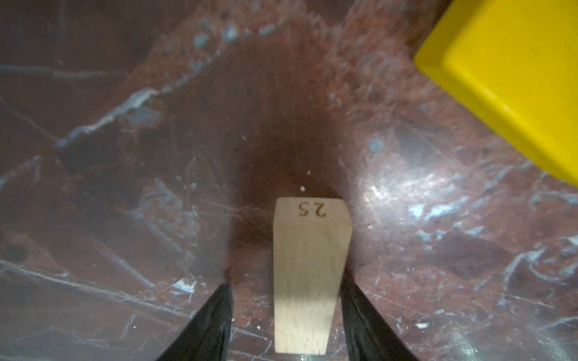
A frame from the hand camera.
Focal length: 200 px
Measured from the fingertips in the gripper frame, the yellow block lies 4.1cm right, 9.1cm up and 1.6cm back.
